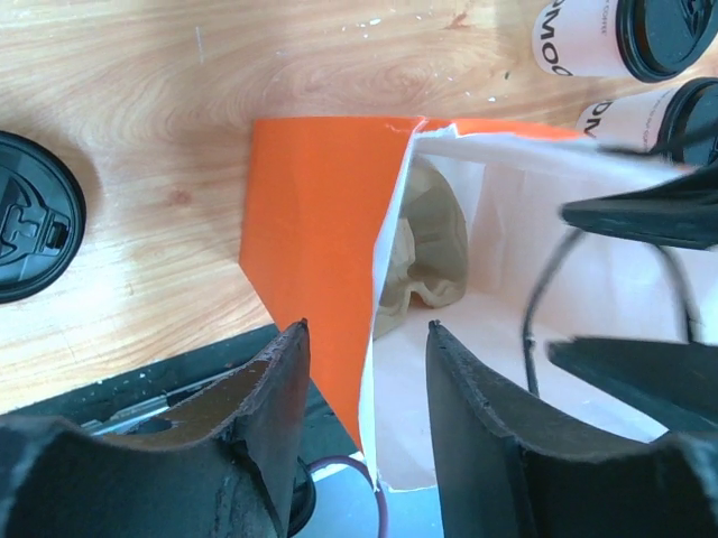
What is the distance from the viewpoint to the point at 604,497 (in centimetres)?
4.4

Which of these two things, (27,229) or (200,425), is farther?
(27,229)

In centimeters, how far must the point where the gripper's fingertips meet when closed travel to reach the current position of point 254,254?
19.7

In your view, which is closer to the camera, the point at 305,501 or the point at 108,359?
the point at 108,359

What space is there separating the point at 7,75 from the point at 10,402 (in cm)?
21.7

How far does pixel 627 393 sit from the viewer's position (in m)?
0.149

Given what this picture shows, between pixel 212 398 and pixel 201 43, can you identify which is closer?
pixel 212 398

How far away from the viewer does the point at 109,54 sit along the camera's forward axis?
0.312m

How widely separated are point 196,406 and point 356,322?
92mm

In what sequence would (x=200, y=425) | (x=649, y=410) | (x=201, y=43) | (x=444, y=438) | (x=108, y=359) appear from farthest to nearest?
(x=108, y=359) → (x=201, y=43) → (x=649, y=410) → (x=444, y=438) → (x=200, y=425)

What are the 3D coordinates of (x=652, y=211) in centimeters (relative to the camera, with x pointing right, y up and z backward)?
(8.6, 1.7, -13.8)

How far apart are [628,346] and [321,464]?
0.302m

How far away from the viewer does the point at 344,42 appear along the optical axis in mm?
366

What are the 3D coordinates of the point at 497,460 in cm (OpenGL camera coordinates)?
(1.9, -2.7, -6.7)

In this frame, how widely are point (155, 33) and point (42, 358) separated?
0.769 feet

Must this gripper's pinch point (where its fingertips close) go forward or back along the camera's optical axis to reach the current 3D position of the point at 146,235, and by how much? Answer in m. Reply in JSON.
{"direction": "forward", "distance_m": 0.198}

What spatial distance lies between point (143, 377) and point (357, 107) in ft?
0.880

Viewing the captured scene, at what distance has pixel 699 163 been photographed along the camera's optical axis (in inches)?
15.20

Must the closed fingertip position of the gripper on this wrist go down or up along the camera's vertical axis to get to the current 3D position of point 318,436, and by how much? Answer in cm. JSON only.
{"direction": "down", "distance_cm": 13.4}

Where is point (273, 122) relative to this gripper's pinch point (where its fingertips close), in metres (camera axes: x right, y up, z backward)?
(-0.056, 0.110, -0.155)

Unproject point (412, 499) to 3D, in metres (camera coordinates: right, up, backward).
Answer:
(0.056, -0.243, -0.505)

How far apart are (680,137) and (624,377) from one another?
30.8cm

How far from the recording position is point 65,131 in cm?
31.3

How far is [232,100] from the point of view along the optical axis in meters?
0.346

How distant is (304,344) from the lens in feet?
0.423

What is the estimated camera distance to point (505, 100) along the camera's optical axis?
0.434 meters

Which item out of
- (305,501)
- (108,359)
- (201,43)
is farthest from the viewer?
(305,501)
